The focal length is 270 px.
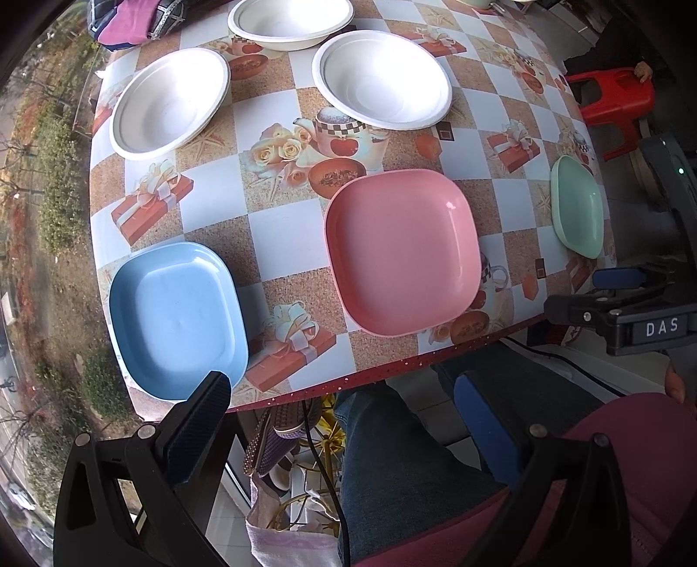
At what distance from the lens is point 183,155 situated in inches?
8.03

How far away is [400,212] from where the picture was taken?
23.7 cm

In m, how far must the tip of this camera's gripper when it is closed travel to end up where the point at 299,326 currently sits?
0.12

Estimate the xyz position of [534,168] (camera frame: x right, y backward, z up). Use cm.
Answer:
(25.5, -25.6, 17.1)

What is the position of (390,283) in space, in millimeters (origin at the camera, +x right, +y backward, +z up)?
(44, -244, 13)

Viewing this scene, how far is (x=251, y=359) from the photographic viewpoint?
9.46 inches

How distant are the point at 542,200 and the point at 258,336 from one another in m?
0.38

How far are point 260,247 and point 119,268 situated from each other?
0.462 ft

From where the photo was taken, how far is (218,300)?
224 mm

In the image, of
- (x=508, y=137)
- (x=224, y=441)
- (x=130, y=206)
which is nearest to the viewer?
(x=130, y=206)

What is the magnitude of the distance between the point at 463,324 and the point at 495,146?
21.6cm

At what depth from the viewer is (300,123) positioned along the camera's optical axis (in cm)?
21.7

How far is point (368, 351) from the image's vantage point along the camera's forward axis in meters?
0.26

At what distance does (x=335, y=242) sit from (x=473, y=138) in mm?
208

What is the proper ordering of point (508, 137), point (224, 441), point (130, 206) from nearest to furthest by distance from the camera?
1. point (130, 206)
2. point (508, 137)
3. point (224, 441)

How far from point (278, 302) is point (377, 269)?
95 millimetres

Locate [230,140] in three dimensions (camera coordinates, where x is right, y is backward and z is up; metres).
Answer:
(-0.108, -0.210, 0.151)

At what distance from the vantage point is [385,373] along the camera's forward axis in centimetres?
26.5

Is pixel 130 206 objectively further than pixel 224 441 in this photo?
No

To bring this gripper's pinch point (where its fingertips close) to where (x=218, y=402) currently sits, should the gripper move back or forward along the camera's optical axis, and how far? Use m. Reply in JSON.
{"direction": "back", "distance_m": 0.039}

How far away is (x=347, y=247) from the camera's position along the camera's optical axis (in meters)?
0.23

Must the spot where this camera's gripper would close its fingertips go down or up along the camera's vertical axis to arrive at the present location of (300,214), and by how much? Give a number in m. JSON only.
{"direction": "up", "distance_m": 0.109}

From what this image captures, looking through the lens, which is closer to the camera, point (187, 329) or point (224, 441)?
point (187, 329)

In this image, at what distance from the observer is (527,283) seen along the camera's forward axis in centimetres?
27.3

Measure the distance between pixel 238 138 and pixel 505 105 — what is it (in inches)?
13.21

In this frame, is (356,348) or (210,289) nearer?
(210,289)

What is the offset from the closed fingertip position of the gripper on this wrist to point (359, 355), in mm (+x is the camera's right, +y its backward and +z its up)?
(17, -124, -21)
